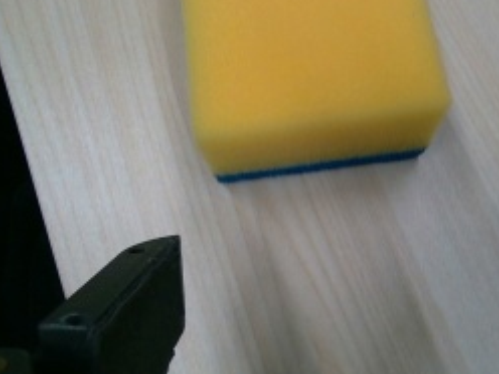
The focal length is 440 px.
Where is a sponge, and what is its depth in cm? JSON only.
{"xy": [320, 93], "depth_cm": 11.7}
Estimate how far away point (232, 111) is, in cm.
11.6
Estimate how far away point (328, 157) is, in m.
0.138
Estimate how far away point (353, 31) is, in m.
0.121
